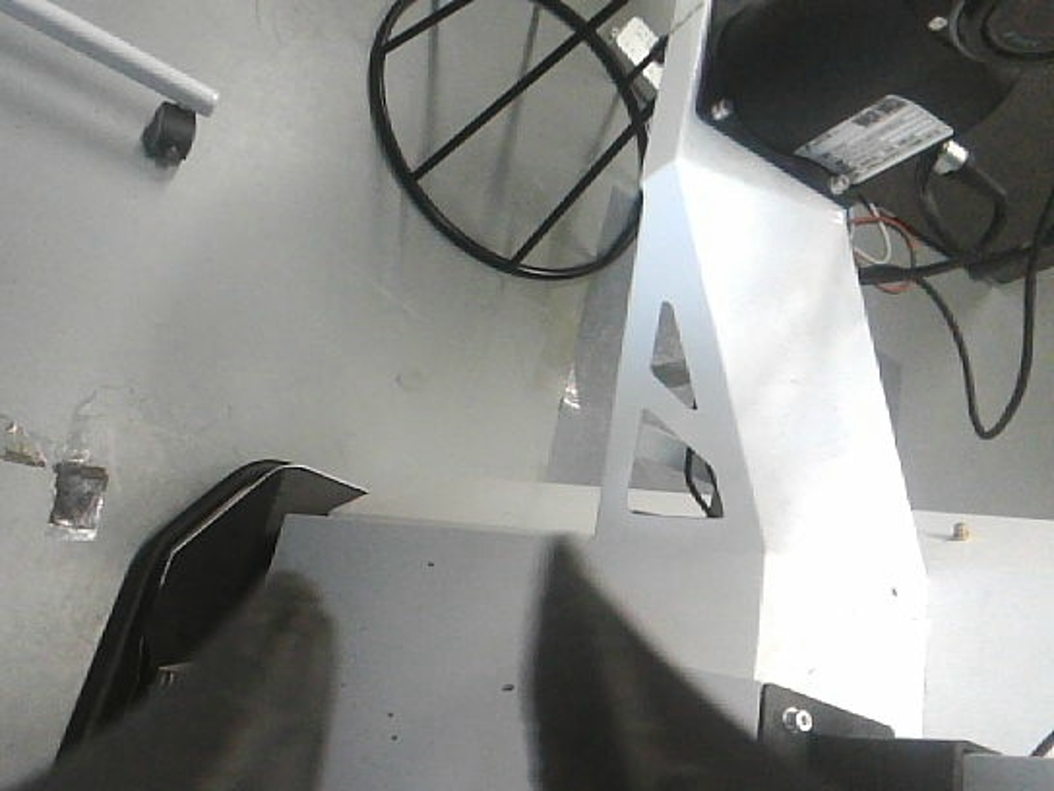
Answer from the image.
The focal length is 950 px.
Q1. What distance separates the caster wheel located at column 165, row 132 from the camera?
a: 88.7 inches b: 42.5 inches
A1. b

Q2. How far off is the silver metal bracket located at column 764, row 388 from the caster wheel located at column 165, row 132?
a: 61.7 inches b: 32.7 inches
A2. b

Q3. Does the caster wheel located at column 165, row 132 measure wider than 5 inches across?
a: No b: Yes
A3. a

